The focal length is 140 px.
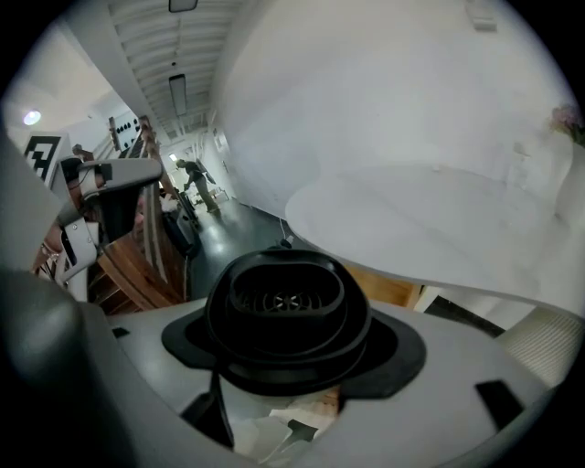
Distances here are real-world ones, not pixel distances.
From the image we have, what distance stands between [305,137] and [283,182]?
1.884ft

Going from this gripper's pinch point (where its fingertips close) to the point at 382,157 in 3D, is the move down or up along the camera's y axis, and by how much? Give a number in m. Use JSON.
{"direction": "up", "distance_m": 0.399}

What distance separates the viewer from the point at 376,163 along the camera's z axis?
576 millimetres

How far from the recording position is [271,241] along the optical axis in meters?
1.684

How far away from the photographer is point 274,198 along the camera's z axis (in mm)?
1729

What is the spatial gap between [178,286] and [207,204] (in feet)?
10.474

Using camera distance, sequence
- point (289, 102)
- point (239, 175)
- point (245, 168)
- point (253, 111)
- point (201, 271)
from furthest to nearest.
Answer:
1. point (239, 175)
2. point (245, 168)
3. point (201, 271)
4. point (253, 111)
5. point (289, 102)

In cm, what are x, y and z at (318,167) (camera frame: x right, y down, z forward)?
(19.6, -44.4, 90.7)

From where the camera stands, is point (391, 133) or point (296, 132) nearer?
point (391, 133)

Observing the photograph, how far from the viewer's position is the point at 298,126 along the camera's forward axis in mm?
843

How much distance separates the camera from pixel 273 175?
147.3 cm

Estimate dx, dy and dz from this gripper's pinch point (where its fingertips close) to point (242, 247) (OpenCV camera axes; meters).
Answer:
(-0.629, 0.164, 1.660)

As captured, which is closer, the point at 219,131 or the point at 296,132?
the point at 296,132

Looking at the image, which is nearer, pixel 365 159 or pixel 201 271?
pixel 365 159

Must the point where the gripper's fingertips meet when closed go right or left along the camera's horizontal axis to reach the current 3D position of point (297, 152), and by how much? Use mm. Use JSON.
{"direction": "right", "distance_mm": 61}

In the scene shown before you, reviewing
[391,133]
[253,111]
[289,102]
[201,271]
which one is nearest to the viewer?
[391,133]

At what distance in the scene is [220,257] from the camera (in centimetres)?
170.6

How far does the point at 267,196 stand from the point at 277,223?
1.387 feet

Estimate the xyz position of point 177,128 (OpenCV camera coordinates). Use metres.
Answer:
(-2.976, -2.708, 2.507)

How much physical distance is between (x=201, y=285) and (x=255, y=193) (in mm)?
1598

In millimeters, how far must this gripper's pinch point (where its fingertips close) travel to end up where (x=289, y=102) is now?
1177

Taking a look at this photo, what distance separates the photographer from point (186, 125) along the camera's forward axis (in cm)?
262.5

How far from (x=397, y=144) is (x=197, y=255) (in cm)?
251.2

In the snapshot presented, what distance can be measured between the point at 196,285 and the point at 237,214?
6.086ft

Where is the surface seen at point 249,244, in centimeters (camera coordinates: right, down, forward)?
(-55.1, 18.0, 177.8)

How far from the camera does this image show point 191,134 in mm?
3178

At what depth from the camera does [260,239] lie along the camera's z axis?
179.2cm
